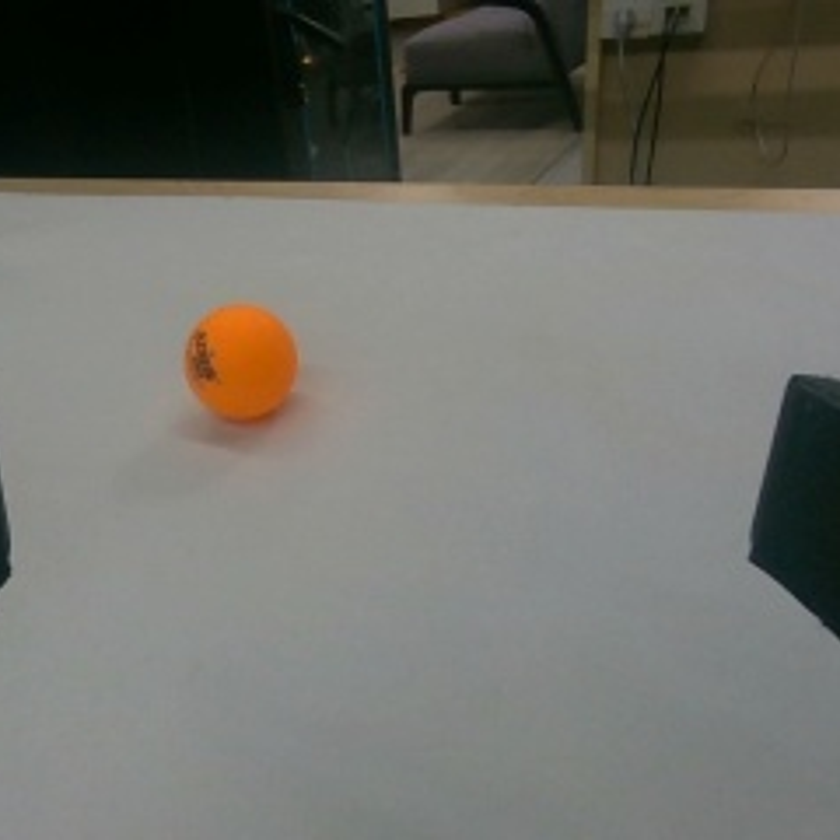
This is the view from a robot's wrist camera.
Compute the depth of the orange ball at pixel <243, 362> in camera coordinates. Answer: 25.4 cm
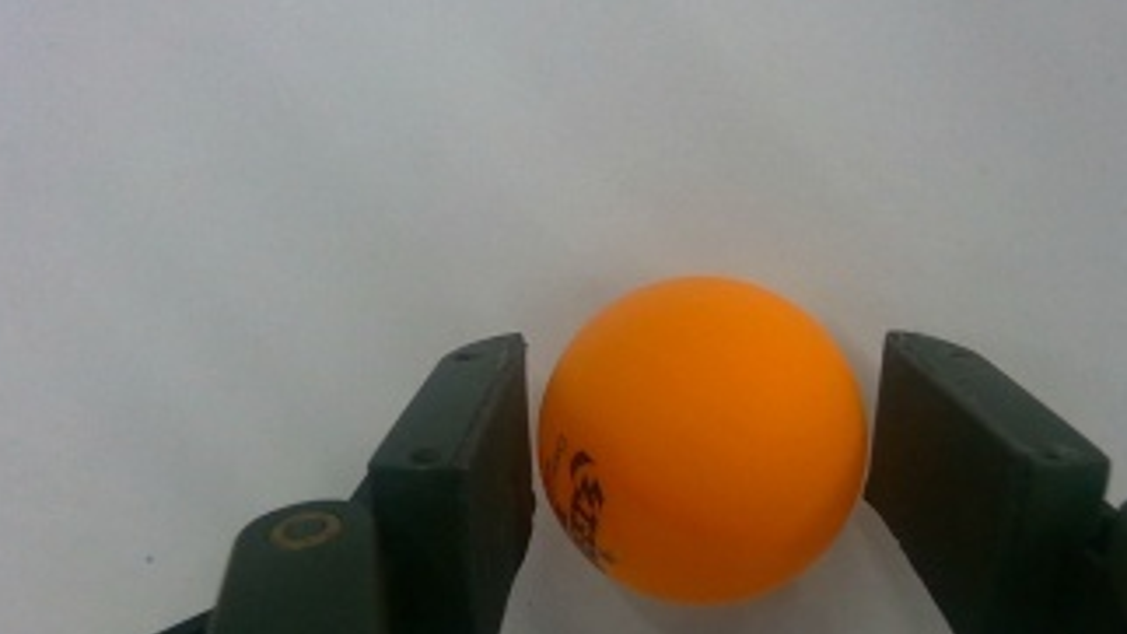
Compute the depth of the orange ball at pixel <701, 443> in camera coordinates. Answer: 8.2 cm
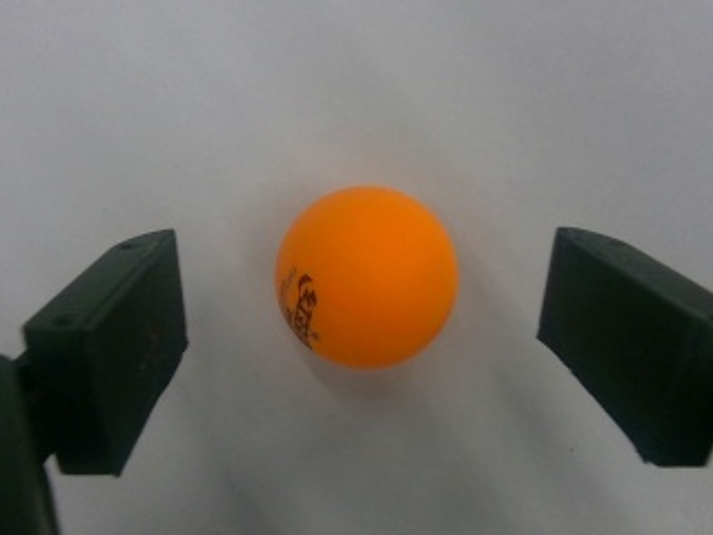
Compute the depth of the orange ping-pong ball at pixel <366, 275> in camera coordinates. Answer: 9.3 cm
